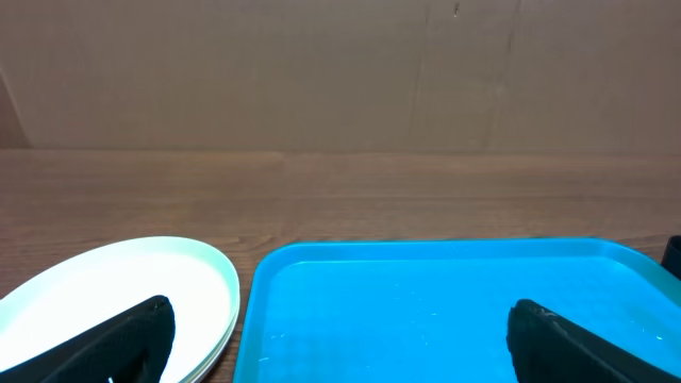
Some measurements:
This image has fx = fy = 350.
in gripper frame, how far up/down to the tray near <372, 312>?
15.6cm down
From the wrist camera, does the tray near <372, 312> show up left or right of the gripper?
right
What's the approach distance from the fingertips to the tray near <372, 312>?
about 15.6cm
